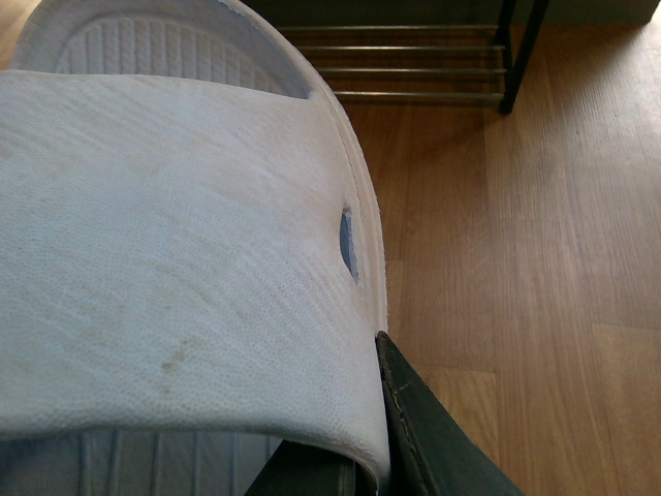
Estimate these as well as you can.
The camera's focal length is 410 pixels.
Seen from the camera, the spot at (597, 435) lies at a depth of 0.429 m.
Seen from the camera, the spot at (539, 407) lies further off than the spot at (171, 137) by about 0.379 m.
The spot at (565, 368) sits 0.466 m from the camera.
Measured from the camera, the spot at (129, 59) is 0.122 m away.
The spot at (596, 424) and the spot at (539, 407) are 0.056 m apart.
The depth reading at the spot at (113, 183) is 0.064 m.
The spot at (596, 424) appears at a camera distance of 0.432 m.
